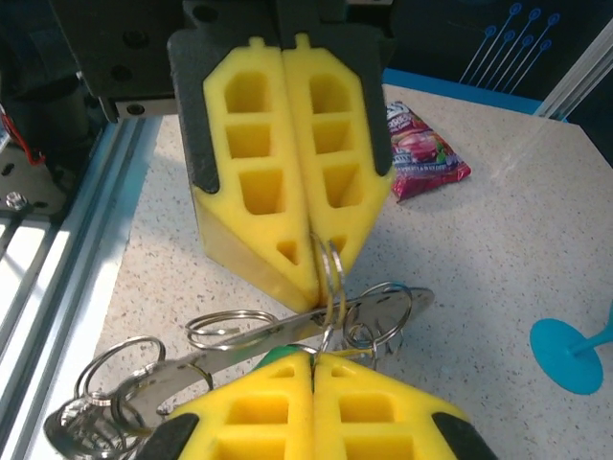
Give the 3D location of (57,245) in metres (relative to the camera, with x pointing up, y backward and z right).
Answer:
(-0.010, -0.308, -0.208)

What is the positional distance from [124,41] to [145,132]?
0.353 meters

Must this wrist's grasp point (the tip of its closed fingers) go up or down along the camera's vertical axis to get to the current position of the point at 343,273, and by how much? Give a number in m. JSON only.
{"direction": "up", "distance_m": 0.025}

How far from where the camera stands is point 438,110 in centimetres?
59.5

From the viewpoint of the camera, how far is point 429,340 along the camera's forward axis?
33.9cm

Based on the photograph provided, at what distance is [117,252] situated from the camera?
32.3 centimetres

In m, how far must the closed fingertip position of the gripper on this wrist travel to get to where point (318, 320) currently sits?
0.013

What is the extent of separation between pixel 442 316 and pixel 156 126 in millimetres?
371

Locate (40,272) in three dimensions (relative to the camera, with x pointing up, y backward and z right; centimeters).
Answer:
(-3.0, -29.2, -21.0)

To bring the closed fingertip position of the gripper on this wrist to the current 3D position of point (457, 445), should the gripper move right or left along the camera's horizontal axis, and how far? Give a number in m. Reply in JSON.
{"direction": "right", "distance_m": 0.021}

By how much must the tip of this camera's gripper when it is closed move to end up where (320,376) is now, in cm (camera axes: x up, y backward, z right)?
(0.5, 1.6, 0.1)

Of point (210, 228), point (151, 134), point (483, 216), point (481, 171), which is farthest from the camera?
point (481, 171)

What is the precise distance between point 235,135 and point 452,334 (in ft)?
1.062

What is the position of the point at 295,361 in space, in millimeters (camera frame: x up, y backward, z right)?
(-29, -85, -3)

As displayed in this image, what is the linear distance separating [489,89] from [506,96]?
34 millimetres

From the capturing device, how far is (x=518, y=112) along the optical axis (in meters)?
0.686

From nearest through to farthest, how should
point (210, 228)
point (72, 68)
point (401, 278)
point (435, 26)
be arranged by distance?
point (210, 228) < point (72, 68) < point (401, 278) < point (435, 26)

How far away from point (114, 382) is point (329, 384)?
9.53 inches

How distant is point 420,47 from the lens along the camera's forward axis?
2.085ft

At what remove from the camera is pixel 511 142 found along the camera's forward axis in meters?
0.594

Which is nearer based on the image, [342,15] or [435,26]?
[342,15]

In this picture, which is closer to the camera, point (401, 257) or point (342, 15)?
point (342, 15)

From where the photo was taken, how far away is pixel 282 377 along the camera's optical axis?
0.079 meters

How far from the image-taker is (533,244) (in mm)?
455

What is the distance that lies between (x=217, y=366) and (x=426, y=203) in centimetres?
38.4

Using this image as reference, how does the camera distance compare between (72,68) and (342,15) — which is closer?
(342,15)

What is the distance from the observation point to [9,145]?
346mm
